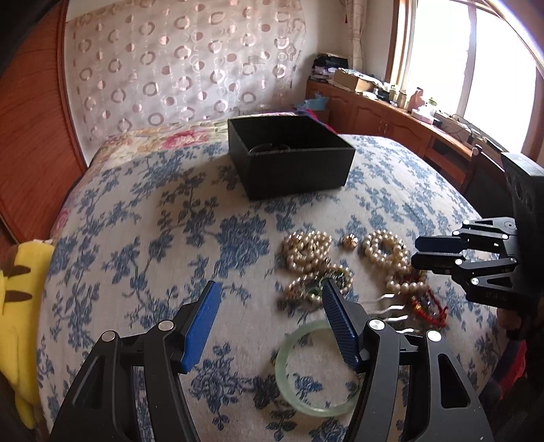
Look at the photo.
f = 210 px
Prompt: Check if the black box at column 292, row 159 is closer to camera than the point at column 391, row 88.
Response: Yes.

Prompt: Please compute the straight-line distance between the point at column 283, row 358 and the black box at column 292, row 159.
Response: 17.5 cm.

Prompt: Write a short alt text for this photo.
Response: Black robot grippers reach over a floral-patterned cloth holding an open box, a rimmed plate and a pile of small beaded items.

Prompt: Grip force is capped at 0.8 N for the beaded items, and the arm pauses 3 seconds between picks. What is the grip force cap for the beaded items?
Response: The grip force cap is 0.8 N.

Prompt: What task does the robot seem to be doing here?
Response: It seems to be picking up or sorting the small beaded items on the floral cloth.

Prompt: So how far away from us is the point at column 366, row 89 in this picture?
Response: 136.8 cm.

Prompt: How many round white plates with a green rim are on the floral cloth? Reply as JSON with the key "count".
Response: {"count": 1}

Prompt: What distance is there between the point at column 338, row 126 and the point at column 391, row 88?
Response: 66.9 cm.

